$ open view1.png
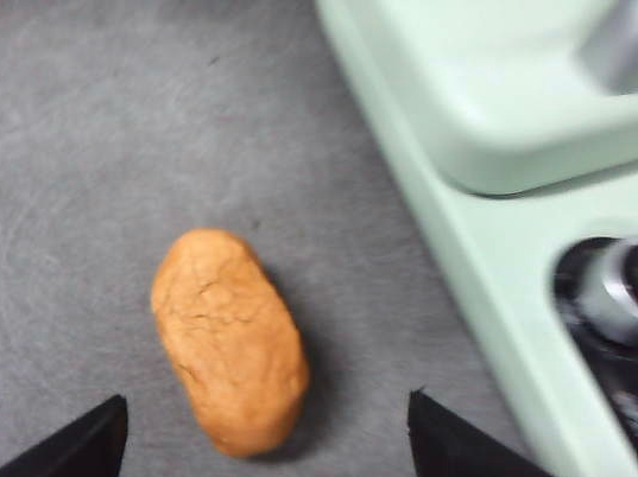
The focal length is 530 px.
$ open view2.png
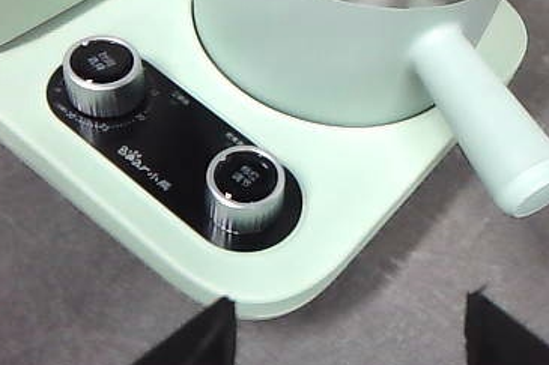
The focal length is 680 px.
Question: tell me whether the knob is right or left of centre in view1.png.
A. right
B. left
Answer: A

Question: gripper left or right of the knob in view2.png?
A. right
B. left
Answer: A

